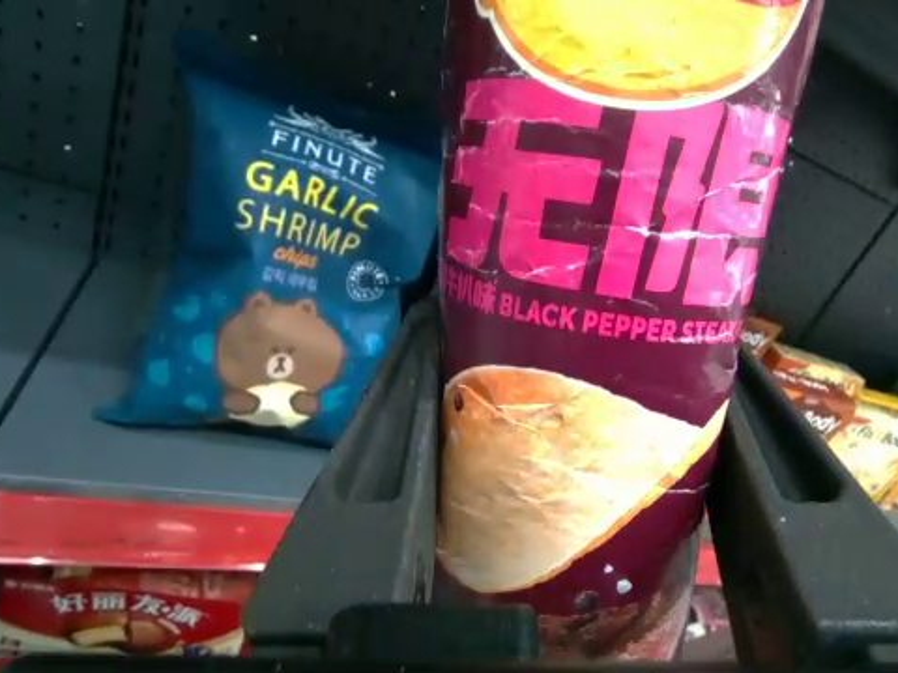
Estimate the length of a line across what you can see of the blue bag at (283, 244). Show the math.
True size: about 21.9 cm
Edges: (243, 424), (317, 99)
Apparent size = sqrt((317 - 243)^2 + (424 - 99)^2) = 333 px
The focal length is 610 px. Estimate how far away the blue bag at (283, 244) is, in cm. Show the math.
Depth = focal length * true size / apparent size = 610 * 21.9 / 333 = 40.1 cm
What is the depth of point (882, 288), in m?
0.796
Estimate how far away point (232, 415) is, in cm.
39.6
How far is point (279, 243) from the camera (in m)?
0.380
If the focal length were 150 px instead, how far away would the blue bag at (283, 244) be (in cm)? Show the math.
Depth = focal length * true size / apparent size = 150 * 21.9 / 333 = 9.9 cm
